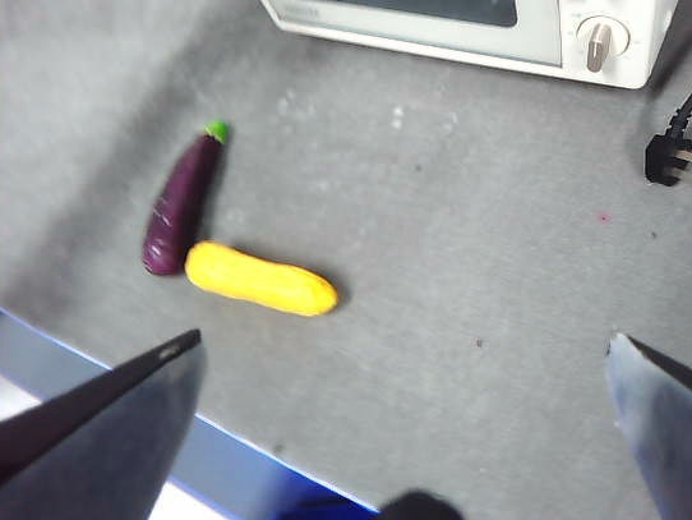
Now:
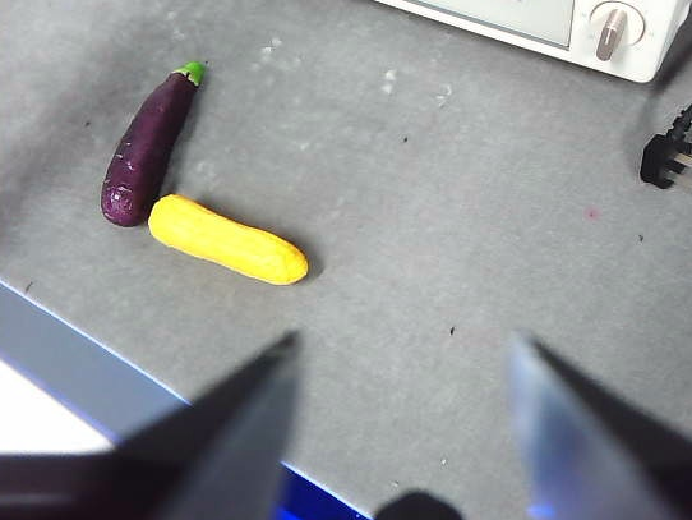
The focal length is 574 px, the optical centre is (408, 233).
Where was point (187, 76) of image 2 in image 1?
[212, 134]
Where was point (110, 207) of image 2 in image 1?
[150, 260]
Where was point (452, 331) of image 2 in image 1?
[480, 343]
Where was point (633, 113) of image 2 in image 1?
[633, 118]
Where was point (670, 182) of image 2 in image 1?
[676, 178]
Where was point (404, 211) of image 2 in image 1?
[422, 235]
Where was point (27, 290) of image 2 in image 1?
[79, 346]
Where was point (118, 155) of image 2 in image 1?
[154, 212]
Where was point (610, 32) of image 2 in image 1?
[597, 45]
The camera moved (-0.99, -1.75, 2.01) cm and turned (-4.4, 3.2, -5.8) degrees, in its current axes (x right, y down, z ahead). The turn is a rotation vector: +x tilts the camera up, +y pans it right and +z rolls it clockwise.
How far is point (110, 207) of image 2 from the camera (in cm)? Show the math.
Same point in image 1: (150, 260)
Lens distortion: small
Corrected for the turn = (150, 260) rotated by (4.4, -3.2, 5.8) degrees = (111, 187)
Parallax in y = 187 - 207 = -20 px
Pixels from centre = 187 - 233 = -46 px
Depth = (focal length · move down - pixels from centre · move ahead) / parallax = (574 · (-1.75) - (-46) · 2.01) / (-20) = (-1004.5 - (-92.46)) / (-20) = -912.04 / (-20) = 45.6 cm
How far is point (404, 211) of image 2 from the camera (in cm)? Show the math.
Same point in image 1: (422, 235)
Lens distortion: small
Corrected for the turn = (422, 235) rotated by (4.4, -3.2, 5.8) degrees = (392, 191)
Parallax in y = 191 - 211 = -20 px
Pixels from centre = 191 - 233 = -42 px
Depth = (focal length · move down - pixels from centre · move ahead) / parallax = (574 · (-1.75) - (-42) · 2.01) / (-20) = (-1004.5 - (-84.42)) / (-20) = -920.08 / (-20) = 46.0 cm
